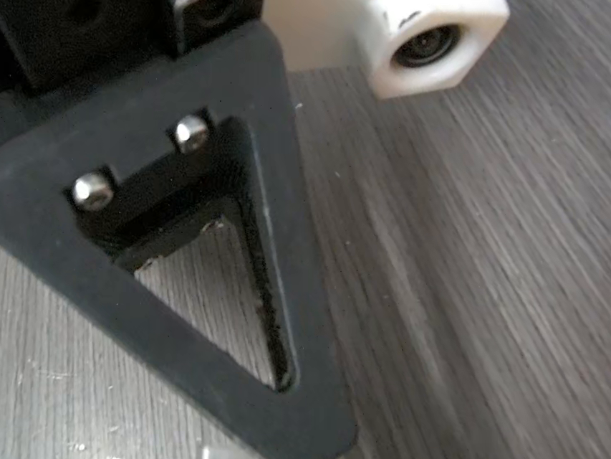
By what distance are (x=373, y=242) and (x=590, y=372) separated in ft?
0.21

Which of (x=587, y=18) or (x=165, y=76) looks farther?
(x=587, y=18)

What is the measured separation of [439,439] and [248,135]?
0.301ft

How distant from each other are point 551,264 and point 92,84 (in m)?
0.13

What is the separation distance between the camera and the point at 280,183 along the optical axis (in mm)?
94

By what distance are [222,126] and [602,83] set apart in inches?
5.70

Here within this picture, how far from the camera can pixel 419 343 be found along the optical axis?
0.478 ft

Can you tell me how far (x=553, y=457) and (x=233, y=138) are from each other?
10.7 centimetres

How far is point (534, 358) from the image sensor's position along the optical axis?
5.48 inches

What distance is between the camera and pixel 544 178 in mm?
163

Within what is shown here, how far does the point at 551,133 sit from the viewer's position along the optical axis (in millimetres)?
171

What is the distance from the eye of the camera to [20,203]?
3.06 inches

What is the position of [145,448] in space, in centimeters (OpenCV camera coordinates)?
(-5.0, 6.3, 14.5)

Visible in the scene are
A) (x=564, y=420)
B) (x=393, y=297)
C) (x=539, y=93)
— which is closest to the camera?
(x=564, y=420)

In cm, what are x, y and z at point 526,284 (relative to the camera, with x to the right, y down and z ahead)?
(6.2, 1.5, 14.9)

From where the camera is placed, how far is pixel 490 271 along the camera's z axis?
15.2 centimetres

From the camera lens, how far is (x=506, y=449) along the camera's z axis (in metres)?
0.13

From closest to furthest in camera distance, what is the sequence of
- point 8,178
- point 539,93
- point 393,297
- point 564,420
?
point 8,178
point 564,420
point 393,297
point 539,93

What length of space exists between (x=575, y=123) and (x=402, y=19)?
0.09 metres

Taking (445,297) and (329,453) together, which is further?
(445,297)

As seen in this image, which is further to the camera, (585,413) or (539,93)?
(539,93)

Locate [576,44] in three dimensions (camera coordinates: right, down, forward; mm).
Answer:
(95, -62, 186)

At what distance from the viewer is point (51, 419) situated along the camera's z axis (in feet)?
0.51
